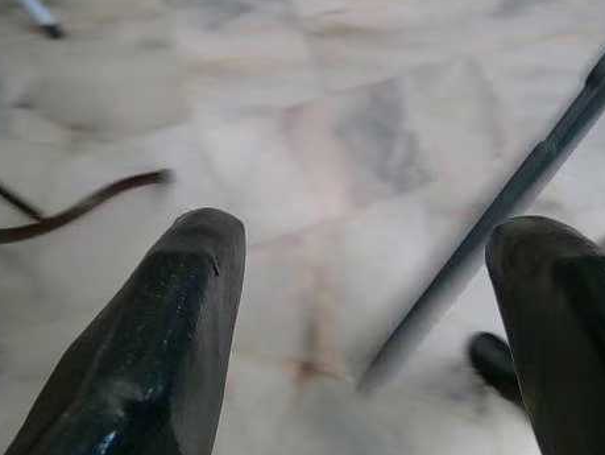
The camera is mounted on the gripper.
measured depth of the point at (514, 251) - 4 inches
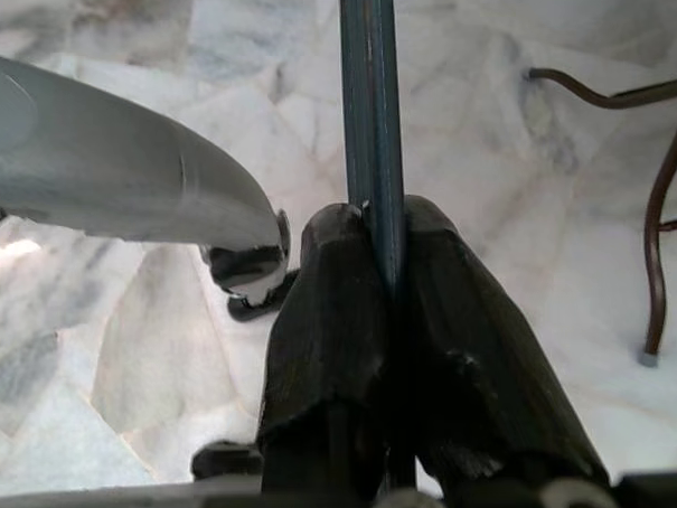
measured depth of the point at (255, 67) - 41 inches
